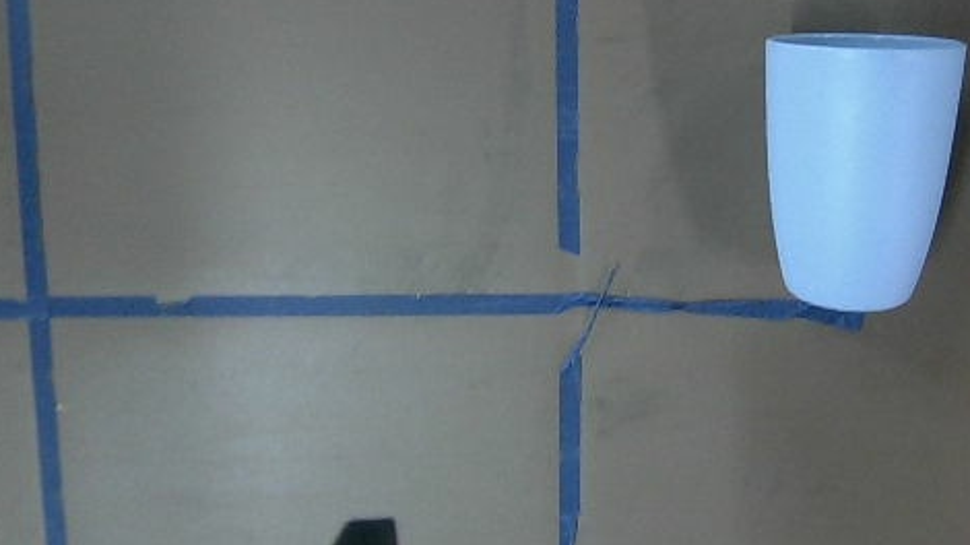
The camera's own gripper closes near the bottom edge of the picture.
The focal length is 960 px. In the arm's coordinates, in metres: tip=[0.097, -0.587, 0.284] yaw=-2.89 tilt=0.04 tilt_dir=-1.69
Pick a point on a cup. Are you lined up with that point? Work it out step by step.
Cup: pixel (857, 104)
Spot straight below the gripper: (640, 273)
Gap right in the image ≈ 0.080 m
Gap up in the image ≈ 0.074 m
Image right, in the arm's axes = (cos(yaw), sin(yaw)) = (cos(-2.89), sin(-2.89)) = (-0.969, -0.249)
Image up, in the arm's axes = (-sin(yaw), cos(yaw)) = (0.249, -0.969)
Move = gap right * image right + gap up * image up = 0.080 * (-0.969, -0.249) + 0.074 * (0.249, -0.969) = (-0.059, -0.092) m
New position = tip + move = (0.097, -0.587) + (-0.059, -0.092) = (0.038, -0.679) m
Distance to move = sqrt((-0.059)^2 + (-0.092)^2) = 0.109 m
Lined up (within 0.02 m)? 0.109 >= 0.02, so no
